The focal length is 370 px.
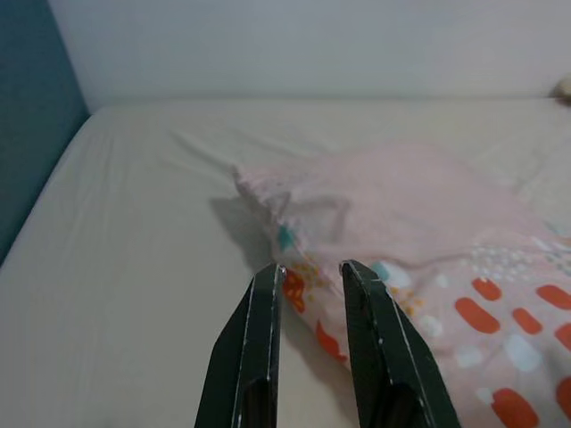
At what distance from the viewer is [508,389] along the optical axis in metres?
0.281

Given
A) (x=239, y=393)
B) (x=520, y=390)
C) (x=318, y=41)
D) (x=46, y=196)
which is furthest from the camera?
(x=318, y=41)

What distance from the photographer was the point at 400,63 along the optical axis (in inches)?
35.05

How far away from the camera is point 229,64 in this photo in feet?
2.789

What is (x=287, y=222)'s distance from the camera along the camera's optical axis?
444mm

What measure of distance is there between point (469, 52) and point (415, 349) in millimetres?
1012

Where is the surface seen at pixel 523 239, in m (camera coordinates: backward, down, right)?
(-0.389, 0.027, 0.252)

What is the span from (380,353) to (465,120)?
939 mm

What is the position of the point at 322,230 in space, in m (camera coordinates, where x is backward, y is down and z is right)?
(-0.414, 0.019, 0.040)

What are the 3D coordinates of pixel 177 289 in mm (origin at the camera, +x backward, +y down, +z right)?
(-498, 102, -148)

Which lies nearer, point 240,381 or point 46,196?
point 240,381

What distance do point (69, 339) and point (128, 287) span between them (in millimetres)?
90

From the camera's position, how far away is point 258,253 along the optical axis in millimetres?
547

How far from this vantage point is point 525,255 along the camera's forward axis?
366 millimetres

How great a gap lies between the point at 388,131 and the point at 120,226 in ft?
1.904

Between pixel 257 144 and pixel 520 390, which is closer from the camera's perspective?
pixel 520 390

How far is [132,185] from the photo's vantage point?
654 millimetres

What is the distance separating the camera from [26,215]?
0.605 m

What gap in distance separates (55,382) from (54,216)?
11.29 inches

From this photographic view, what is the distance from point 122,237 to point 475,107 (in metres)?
0.880

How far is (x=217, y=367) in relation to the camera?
70 mm

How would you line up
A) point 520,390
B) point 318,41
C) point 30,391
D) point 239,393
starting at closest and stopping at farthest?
1. point 239,393
2. point 520,390
3. point 30,391
4. point 318,41

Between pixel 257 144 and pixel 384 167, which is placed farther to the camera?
pixel 257 144
